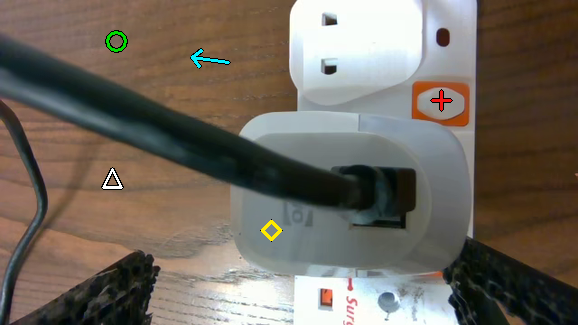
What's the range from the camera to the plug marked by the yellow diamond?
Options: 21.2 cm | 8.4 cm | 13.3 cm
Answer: 8.4 cm
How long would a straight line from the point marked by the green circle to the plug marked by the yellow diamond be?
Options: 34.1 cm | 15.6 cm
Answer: 15.6 cm
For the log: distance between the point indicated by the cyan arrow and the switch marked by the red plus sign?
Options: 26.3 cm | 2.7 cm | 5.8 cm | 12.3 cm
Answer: 12.3 cm
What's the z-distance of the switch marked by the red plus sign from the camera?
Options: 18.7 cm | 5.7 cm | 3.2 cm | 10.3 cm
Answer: 10.3 cm
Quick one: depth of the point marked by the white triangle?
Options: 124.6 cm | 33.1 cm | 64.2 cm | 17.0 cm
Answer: 17.0 cm
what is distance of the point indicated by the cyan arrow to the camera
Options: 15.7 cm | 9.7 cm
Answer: 15.7 cm
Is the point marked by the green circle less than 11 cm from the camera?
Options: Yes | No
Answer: No
